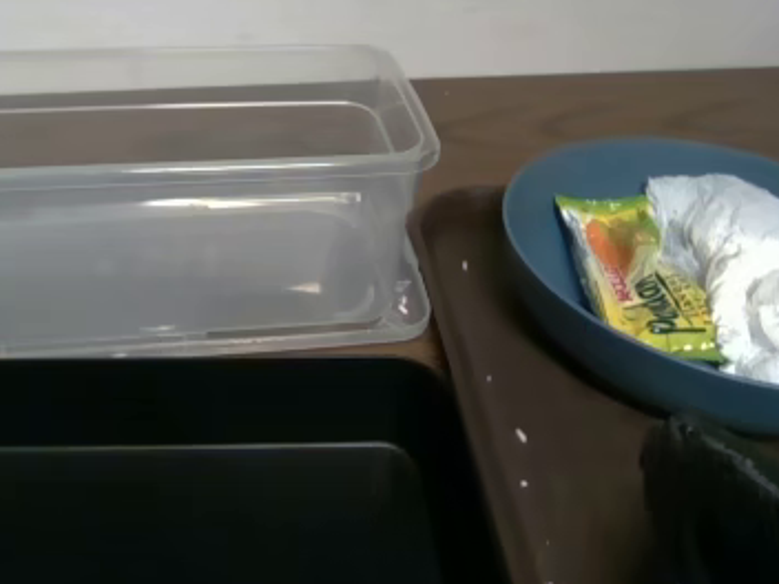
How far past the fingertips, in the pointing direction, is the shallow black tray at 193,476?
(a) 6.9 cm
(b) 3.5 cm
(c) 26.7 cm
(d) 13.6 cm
(d)
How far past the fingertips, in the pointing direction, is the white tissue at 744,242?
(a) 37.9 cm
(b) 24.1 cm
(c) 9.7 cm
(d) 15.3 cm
(b)
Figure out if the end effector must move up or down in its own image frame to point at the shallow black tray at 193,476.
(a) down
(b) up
(a)
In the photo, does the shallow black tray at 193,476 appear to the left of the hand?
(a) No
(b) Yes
(b)
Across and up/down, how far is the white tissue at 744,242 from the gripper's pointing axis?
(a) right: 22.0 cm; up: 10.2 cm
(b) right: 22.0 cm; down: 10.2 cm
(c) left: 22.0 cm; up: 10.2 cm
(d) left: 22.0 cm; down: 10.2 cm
(b)
